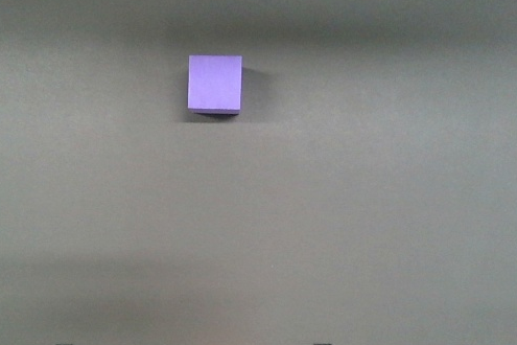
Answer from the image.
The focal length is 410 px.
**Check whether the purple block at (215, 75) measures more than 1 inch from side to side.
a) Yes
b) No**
a)

